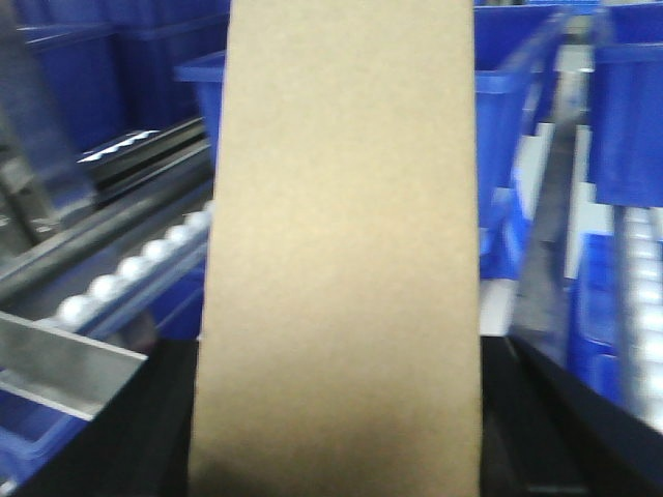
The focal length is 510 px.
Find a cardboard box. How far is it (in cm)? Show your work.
Location: (341, 208)
Edges: (209, 248), (478, 248)
Size in the image = 478 - 209 = 269 px
Actual size: about 4.6 cm
Distance from the camera = focal length * actual size / size in the image = 510 * 4.6 / 269 = 8.7 cm
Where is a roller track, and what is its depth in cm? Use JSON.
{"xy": [125, 269], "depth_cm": 52.5}
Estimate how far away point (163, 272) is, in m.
0.542
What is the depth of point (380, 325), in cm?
8.5
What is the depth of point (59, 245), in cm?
53.3
